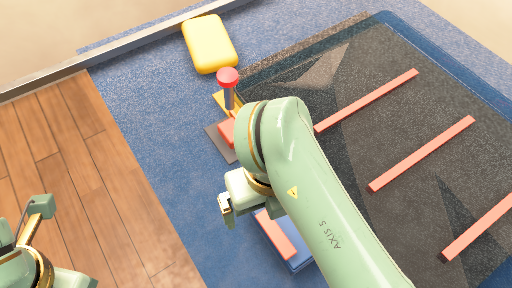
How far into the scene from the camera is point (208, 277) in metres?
0.701

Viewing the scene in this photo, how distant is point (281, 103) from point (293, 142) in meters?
0.039

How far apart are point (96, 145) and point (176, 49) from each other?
907 millimetres

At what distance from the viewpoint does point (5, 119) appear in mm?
1771

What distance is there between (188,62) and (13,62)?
122.3cm

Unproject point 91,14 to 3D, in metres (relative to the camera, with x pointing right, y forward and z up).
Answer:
(-0.850, 1.735, 0.669)

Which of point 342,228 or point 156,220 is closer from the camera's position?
point 342,228

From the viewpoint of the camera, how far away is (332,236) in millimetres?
295

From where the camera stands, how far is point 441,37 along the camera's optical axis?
3.607 ft

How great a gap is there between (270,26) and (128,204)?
1011 mm

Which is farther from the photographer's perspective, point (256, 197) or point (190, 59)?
point (190, 59)

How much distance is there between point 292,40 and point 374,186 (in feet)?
1.796

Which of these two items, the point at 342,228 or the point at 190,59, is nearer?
the point at 342,228

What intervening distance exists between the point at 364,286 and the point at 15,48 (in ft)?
6.404

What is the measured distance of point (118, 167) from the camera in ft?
5.363

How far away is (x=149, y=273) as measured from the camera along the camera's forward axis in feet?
4.535

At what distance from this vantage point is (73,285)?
0.358 m

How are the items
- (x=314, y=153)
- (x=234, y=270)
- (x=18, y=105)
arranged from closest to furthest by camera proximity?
(x=314, y=153) → (x=234, y=270) → (x=18, y=105)

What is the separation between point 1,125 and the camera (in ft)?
5.745

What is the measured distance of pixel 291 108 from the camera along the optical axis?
0.324 meters

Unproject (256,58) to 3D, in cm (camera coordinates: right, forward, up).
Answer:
(0.2, 103.5, 26.4)

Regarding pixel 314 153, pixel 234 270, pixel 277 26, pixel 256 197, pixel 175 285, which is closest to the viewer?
pixel 314 153

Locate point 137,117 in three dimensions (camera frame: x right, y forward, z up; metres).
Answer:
(-0.321, 0.911, 0.072)
